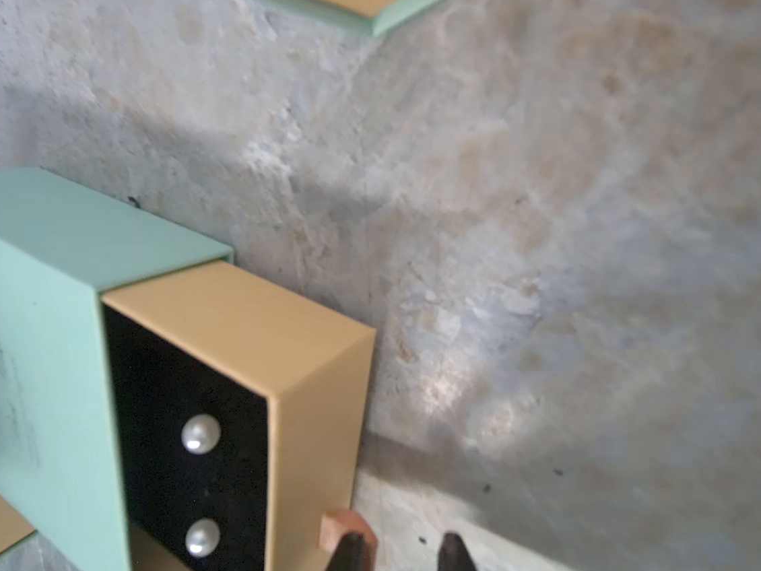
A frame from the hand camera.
Question: Compared to the jewelry box at (17,346), is the part-open drawer at (304,373) more to the left or to the right in this photo? Answer in JSON.
Answer: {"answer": "right"}

Question: Moving forward 1 centimeter, would the gripper's fingertips go farther than the jewelry box at (17,346)? Answer in JSON.
Answer: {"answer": false}

